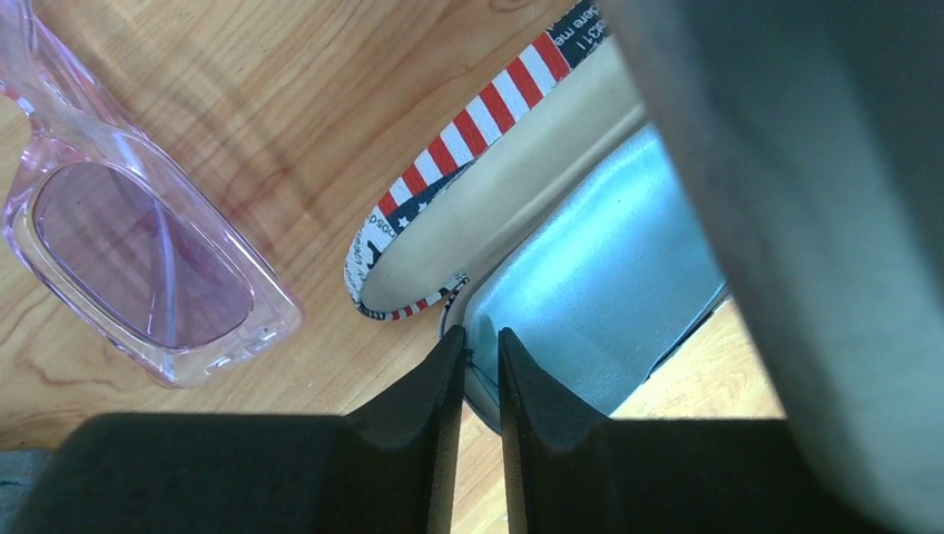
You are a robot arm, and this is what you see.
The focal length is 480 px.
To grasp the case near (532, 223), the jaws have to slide right.
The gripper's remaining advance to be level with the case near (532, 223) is 28mm.
